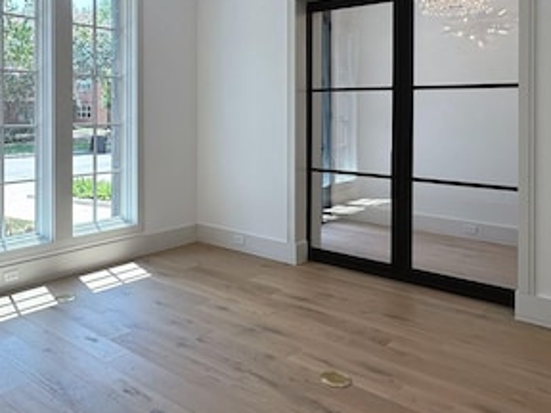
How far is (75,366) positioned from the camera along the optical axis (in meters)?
2.91

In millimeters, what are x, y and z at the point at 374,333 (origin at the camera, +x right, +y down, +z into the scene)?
(574, 781, 3784)

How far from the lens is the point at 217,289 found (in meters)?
4.31

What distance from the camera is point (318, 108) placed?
5.02 metres

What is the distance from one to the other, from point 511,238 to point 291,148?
179cm

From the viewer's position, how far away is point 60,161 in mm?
4094

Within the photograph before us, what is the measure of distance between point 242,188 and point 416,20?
2.23 metres

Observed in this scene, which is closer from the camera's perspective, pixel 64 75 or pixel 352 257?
pixel 64 75

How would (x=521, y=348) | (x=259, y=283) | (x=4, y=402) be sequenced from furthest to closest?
(x=259, y=283) > (x=521, y=348) > (x=4, y=402)

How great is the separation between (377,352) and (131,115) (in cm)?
290

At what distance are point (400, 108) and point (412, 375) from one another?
2190mm

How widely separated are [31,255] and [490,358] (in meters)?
3.24

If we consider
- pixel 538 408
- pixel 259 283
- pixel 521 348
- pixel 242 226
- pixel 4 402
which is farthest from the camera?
pixel 242 226

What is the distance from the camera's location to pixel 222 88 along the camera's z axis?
5262 millimetres

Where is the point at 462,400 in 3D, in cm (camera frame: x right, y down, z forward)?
(86, 92, 307)

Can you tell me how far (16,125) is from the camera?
3775 mm

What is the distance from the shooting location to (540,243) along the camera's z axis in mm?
4121

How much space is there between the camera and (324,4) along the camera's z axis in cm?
478

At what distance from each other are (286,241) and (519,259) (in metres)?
1.84

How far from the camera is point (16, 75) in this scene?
3702 millimetres

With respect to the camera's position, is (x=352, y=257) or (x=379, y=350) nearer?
(x=379, y=350)

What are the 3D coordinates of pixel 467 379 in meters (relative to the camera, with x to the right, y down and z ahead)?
(0.96, 0.88, 3.30)

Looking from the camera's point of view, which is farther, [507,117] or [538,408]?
[507,117]
